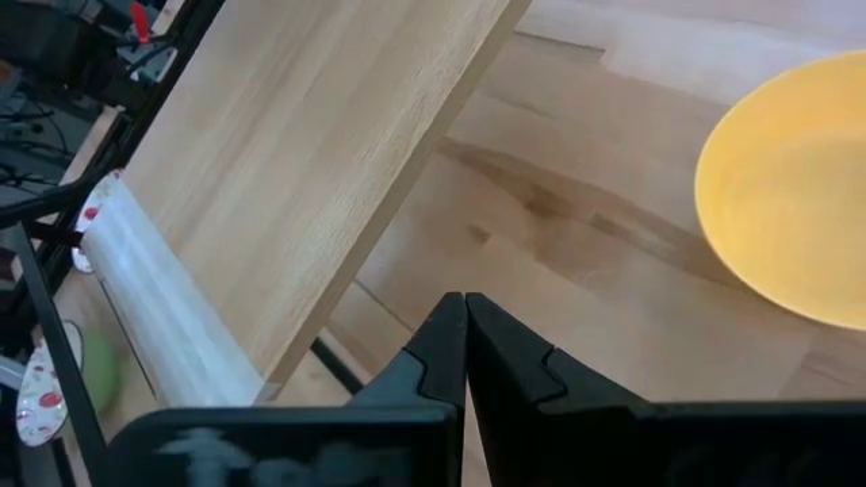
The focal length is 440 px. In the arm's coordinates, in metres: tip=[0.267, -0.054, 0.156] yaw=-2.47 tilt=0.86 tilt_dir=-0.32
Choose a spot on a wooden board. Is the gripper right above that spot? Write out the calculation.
Wooden board: pixel (326, 83)
Spot straight below the gripper: (613, 360)
Error right in the image ≈ -0.077 m
Error up in the image ≈ 0.114 m
Image right, in the arm's axes = (cos(yaw), sin(yaw)) = (cos(-2.47), sin(-2.47)) = (-0.783, -0.622)
Image up, in the arm's axes = (-sin(yaw), cos(yaw)) = (0.622, -0.783)
Move = error right × image right + error up × image up = -0.077 × (-0.783, -0.622) + 0.114 × (0.622, -0.783) = (0.131, -0.041) m
Target = tip + move = (0.267, -0.054) + (0.131, -0.041) = (0.398, -0.095) m
Distance to move = √(0.131² + (-0.041)²) = 0.137 m
Lined up (within 0.02 m)? 0.137 ≥ 0.02, so no
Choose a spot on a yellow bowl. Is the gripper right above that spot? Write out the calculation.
Yellow bowl: pixel (780, 180)
Spot straight below the gripper: (613, 360)
Error right in the image ≈ 0.090 m
Error up in the image ≈ 0.083 m
Image right, in the arm's axes = (cos(yaw), sin(yaw)) = (cos(-2.47), sin(-2.47)) = (-0.783, -0.622)
Image up, in the arm's axes = (-sin(yaw), cos(yaw)) = (0.622, -0.783)
Move = error right × image right + error up × image up = 0.090 × (-0.783, -0.622) + 0.083 × (0.622, -0.783) = (-0.019, -0.121) m
Target = tip + move = (0.267, -0.054) + (-0.019, -0.121) = (0.248, -0.175) m
Distance to move = √((-0.019)² + (-0.121)²) = 0.122 m
Lined up (within 0.02 m)? 0.122 ≥ 0.02, so no
